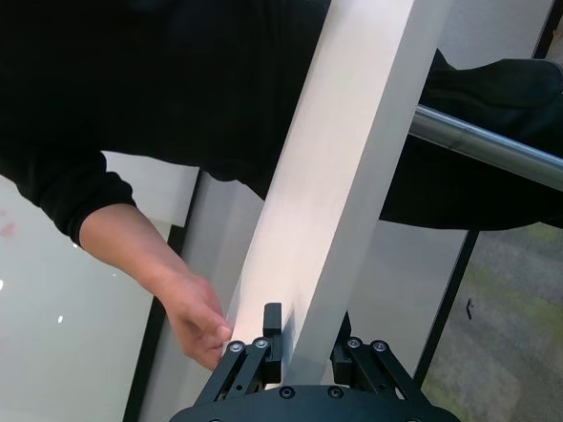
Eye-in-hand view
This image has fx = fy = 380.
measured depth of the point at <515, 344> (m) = 1.02
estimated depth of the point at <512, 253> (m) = 1.12
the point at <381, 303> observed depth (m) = 1.36
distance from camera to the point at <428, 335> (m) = 1.39
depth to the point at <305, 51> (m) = 0.53
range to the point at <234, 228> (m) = 1.27
